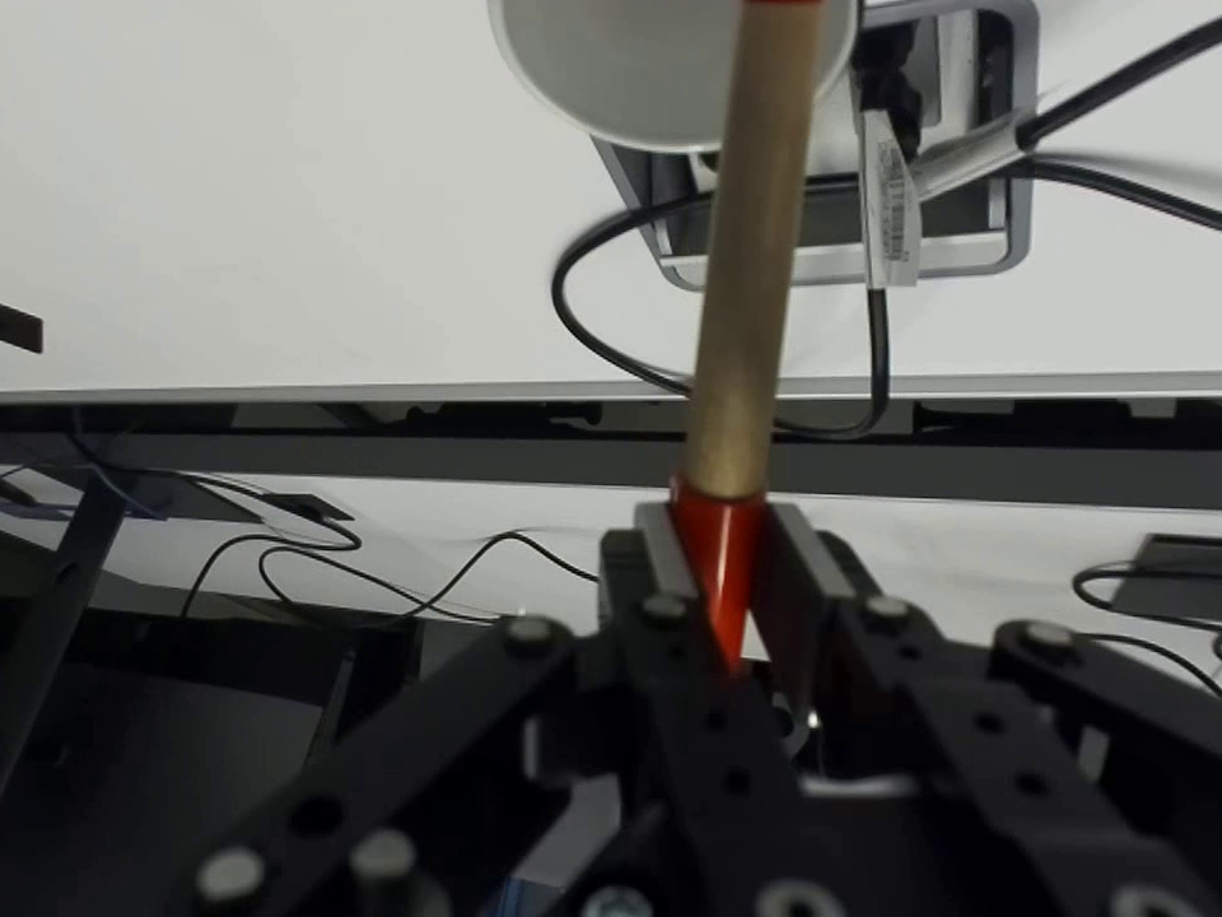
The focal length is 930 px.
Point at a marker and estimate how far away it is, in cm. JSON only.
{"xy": [745, 306], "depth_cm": 15.2}
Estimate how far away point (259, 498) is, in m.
1.01
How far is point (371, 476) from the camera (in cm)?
87.2
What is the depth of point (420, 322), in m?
0.58
